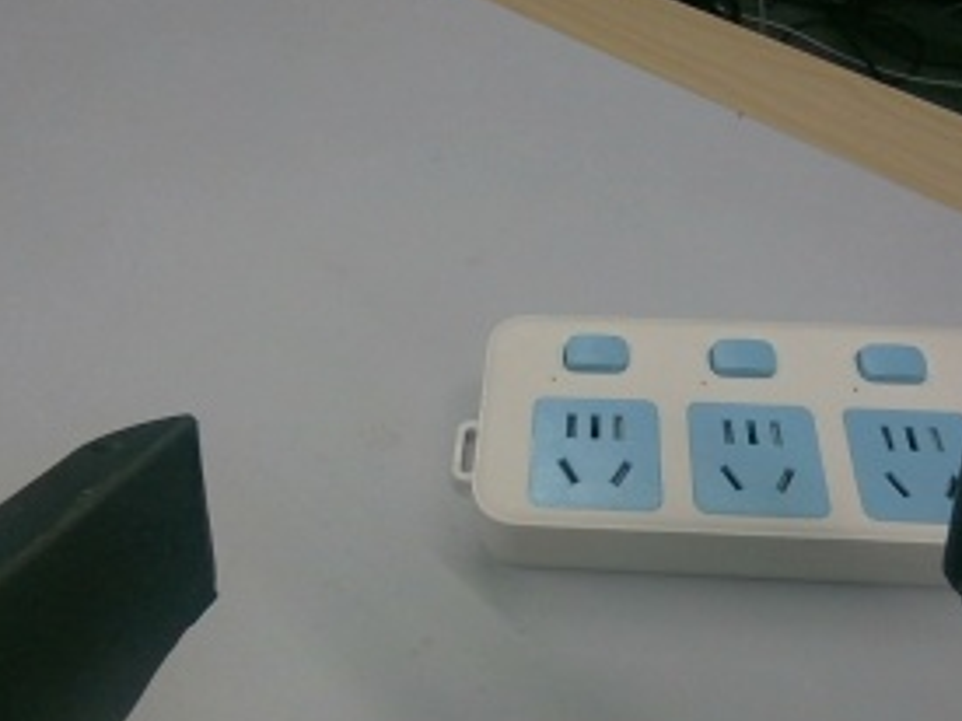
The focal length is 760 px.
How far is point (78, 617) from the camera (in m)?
0.068
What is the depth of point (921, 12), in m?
1.544
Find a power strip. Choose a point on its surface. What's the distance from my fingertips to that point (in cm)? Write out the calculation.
Where the fingertips would meet: pixel (569, 439), depth ≈ 11.2 cm
Power strip: pixel (739, 449), depth ≈ 20.1 cm
Ahead = object depth − fingertip depth = 20.1 − 11.2 = 8.9 cm
Right of the fingertips ≈ 5.2 cm
Down from the fingertips ≈ 0.8 cm
Straight-line distance = √(ahead² + right² + down²) = √(8.9² + 5.2² + 0.8²) = 10.3 cm
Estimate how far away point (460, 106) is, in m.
0.346
